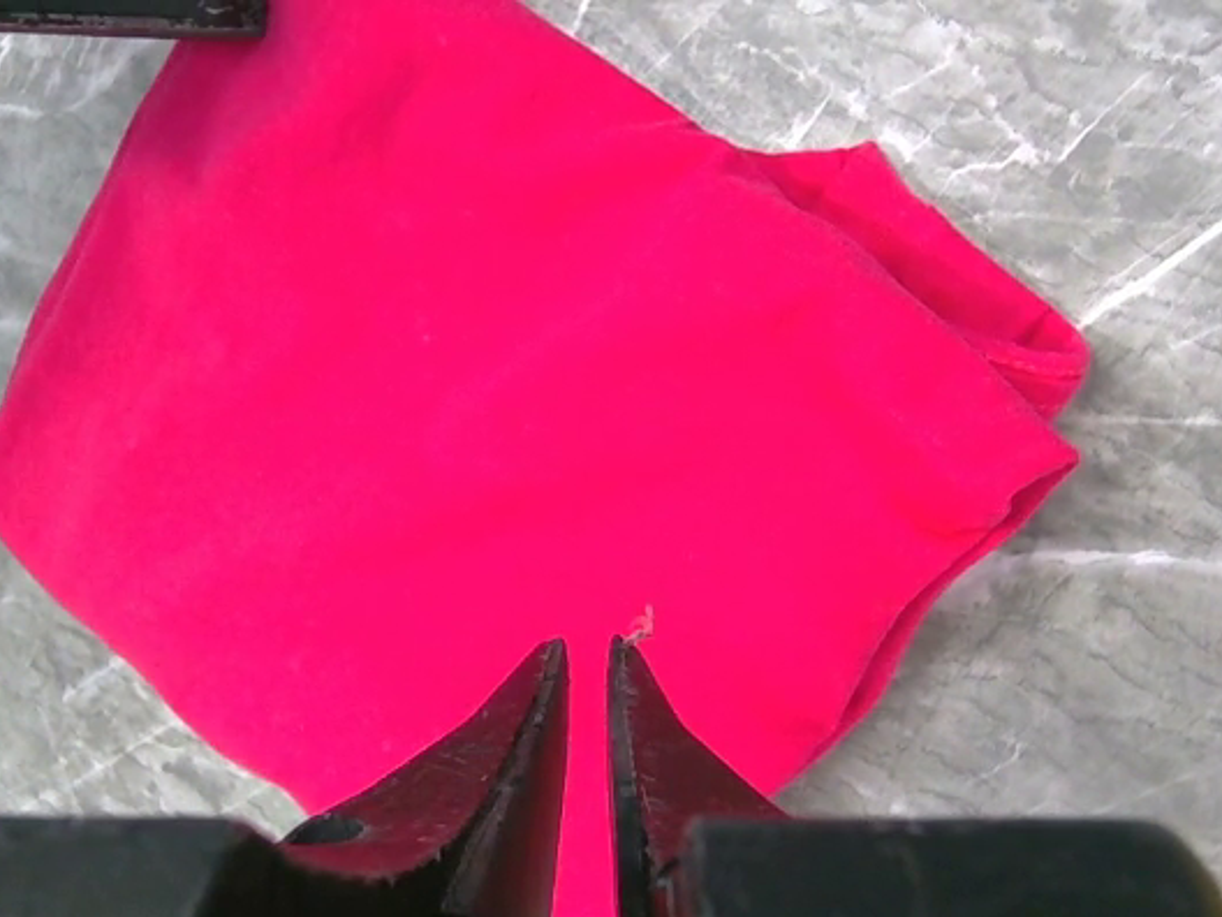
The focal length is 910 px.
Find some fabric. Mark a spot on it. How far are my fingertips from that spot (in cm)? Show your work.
Where the fingertips would meet: at (584, 664), depth ≈ 14.9 cm
Fabric: at (438, 360), depth ≈ 22.5 cm
Forward = object depth − fingertip depth = 22.5 − 14.9 = 7.6 cm
Right of the fingertips ≈ -3.9 cm
Down from the fingertips ≈ -6.6 cm
Total distance = √(forward² + right² + down²) = √(7.6² + (-3.9)² + (-6.6)²) = 10.8 cm
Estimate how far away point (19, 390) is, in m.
0.27
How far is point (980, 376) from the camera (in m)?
0.17
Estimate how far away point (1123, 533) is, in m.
0.19
